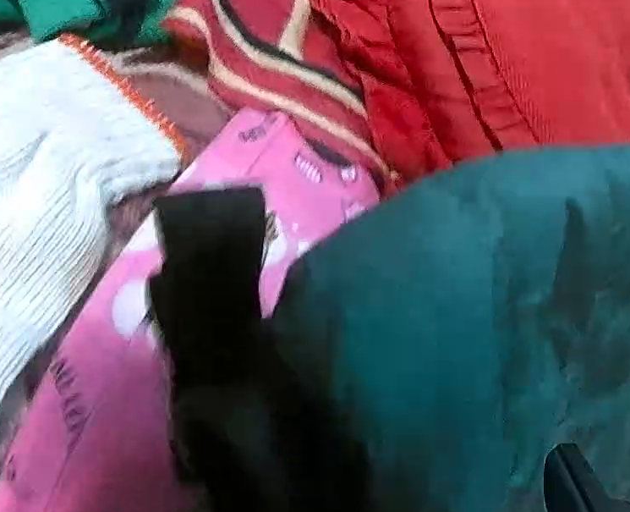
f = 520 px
Depth comparison of the spot at (24, 380) and the red frilled cushion at (550, 31): the farther is the red frilled cushion at (550, 31).
Depth comparison of the spot at (413, 162) and the spot at (101, 181): the farther is the spot at (413, 162).
Depth comparison of the spot at (552, 131) and the spot at (86, 209): the farther is the spot at (552, 131).
Depth comparison of the spot at (344, 88) and the spot at (58, 407): the farther is the spot at (344, 88).
A straight line from the spot at (86, 209) to the spot at (413, 162) would be 152 mm long.
The estimated distance from the red frilled cushion at (550, 31) to the spot at (101, 181) is 230 mm.
